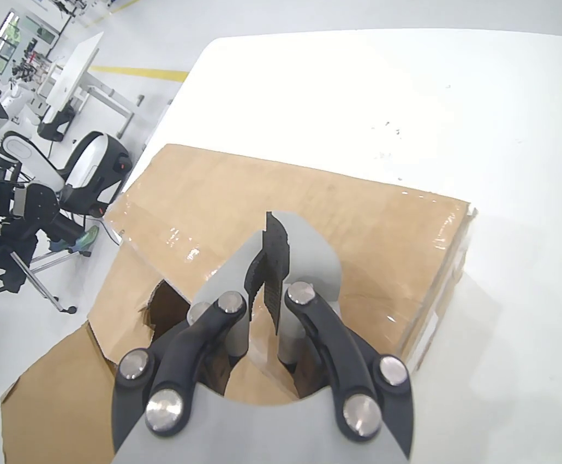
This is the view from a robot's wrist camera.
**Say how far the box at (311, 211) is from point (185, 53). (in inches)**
106.7 in

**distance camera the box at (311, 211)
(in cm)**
16.2 cm

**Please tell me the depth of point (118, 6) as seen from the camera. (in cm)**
436.8 cm

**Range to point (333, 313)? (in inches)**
3.2 in

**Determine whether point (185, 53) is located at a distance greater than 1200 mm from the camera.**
yes

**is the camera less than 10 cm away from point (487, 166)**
no

